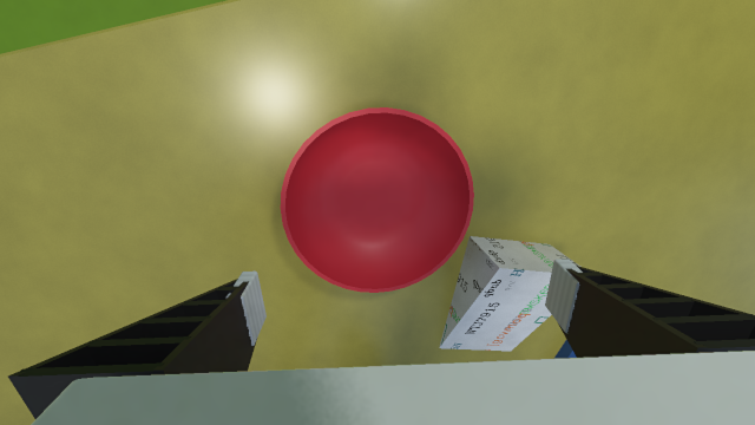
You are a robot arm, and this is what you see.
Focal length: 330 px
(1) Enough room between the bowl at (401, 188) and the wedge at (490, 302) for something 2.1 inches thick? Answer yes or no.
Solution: no
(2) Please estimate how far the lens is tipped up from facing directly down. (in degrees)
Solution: approx. 21°
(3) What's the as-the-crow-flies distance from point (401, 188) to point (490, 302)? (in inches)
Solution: approx. 4.4 inches
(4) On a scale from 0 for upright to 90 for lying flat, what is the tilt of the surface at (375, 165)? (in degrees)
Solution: approx. 90°
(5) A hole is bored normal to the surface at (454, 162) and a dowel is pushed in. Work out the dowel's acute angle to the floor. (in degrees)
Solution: approx. 25°
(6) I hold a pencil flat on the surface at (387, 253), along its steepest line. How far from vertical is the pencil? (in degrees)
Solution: approx. 49°
